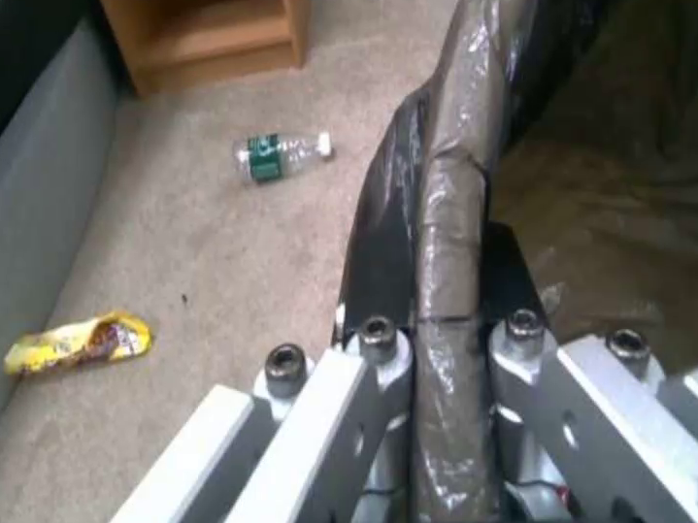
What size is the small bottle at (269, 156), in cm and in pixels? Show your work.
Physical size ≈ 17.0 cm
Opposite edges: (236, 165), (330, 141)
Apparent size = √((330 - 236)² + (165 - 141)²) = 97 px
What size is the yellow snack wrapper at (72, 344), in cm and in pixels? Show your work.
Physical size ≈ 20.1 cm
Opposite edges: (4, 359), (149, 328)
Apparent size = √((149 - 4)² + (359 - 328)²) = 148 px
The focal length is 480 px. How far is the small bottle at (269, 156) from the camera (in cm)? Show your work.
Distance = focal length × physical size / apparent size = 480 × 17.0 / 97 = 84.1 cm
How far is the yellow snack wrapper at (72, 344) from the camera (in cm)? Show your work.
Distance = focal length × physical size / apparent size = 480 × 20.1 / 148 = 65.2 cm
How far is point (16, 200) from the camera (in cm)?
71.8
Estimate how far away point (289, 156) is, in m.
0.874
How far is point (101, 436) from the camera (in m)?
0.632
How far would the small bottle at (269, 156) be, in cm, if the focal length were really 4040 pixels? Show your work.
Distance = focal length × physical size / apparent size = 4040 × 17.0 / 97 = 708.0 cm
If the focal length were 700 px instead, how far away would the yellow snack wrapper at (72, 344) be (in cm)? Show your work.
Distance = focal length × physical size / apparent size = 700 × 20.1 / 148 = 95.1 cm
